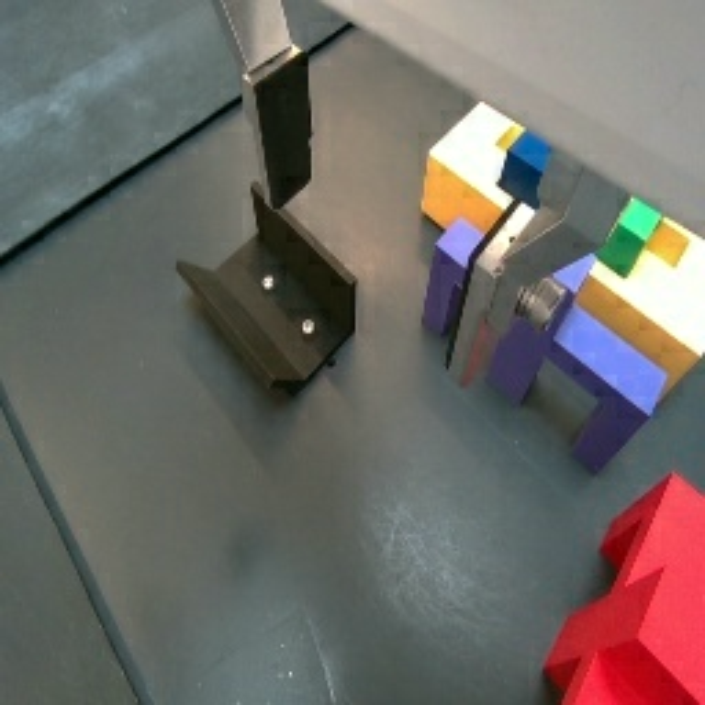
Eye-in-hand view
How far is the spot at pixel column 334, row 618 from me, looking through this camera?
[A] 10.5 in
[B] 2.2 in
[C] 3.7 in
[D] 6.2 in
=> [A] 10.5 in
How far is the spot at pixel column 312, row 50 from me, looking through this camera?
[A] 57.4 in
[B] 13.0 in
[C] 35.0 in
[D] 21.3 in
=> [D] 21.3 in
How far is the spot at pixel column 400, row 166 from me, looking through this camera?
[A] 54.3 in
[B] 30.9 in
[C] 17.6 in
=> [C] 17.6 in
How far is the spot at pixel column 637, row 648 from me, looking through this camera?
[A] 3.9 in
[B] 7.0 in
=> [B] 7.0 in
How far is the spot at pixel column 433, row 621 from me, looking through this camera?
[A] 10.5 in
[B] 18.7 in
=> [A] 10.5 in
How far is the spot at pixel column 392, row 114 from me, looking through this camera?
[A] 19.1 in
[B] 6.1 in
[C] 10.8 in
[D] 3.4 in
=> [A] 19.1 in
